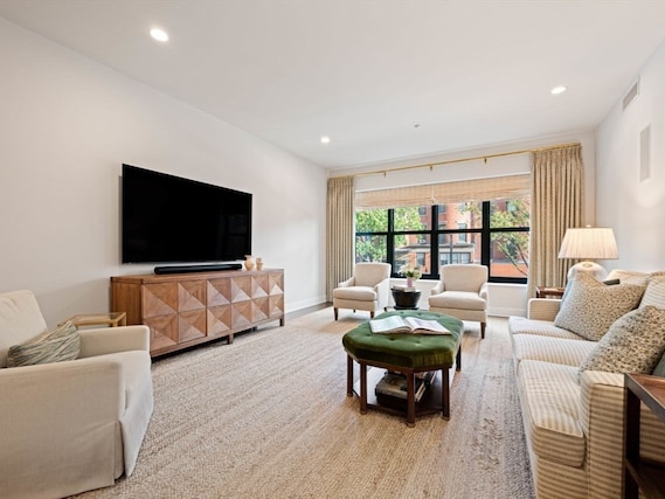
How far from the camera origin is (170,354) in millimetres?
3059

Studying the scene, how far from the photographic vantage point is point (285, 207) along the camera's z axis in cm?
507

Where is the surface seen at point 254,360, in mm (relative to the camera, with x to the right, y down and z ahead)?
(-739, 1050, 2898)

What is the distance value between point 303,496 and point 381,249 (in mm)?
4865

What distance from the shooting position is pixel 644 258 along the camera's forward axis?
2654 millimetres

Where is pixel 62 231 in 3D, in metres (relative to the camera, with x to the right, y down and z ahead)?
(-2.24, -0.15, 2.57)

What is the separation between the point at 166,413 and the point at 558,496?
2077 mm

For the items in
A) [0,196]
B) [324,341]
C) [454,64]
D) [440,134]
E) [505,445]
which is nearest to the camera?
[505,445]

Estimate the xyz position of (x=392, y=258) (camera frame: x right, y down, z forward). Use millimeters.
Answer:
(1143, 174, 5801)

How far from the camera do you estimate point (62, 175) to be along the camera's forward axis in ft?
8.41

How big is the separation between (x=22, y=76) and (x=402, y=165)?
189 inches

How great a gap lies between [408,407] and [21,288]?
9.58ft

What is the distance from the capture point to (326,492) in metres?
1.32

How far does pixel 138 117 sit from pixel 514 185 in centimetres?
496

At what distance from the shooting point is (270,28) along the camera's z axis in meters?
2.29

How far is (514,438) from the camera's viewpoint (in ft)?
5.49

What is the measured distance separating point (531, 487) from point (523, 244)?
13.5ft

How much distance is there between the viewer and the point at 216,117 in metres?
3.86

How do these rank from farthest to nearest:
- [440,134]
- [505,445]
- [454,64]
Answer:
[440,134], [454,64], [505,445]

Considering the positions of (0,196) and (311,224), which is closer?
(0,196)

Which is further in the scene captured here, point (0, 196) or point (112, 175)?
point (112, 175)

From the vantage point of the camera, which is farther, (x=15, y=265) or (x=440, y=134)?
(x=440, y=134)

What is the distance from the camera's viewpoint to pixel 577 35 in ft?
7.54
